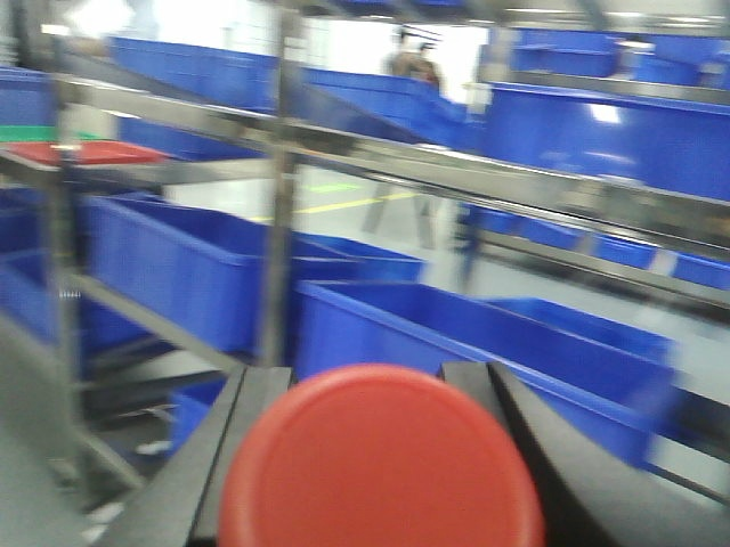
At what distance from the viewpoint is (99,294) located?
1.23m

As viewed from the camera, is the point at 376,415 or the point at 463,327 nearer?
the point at 376,415

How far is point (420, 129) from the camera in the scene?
4.072 ft

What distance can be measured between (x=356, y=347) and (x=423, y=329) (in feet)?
0.41

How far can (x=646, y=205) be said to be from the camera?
0.57m

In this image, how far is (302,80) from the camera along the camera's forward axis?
81.6cm

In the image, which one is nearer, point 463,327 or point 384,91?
point 463,327

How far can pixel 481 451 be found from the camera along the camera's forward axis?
73 mm

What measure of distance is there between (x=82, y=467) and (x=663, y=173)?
4.862 ft

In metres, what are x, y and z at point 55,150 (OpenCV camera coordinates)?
(-0.659, -0.224, 1.212)

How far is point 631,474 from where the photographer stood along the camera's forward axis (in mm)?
78

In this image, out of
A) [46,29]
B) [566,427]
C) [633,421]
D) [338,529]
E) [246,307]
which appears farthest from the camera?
[46,29]

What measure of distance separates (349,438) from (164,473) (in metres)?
0.03

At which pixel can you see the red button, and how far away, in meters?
[379,466], 0.071 meters

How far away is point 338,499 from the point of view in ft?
0.22

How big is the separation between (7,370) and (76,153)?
1.30 m

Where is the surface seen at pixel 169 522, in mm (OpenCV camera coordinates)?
(-24, 33, 70)

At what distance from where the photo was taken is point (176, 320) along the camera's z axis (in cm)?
107.3
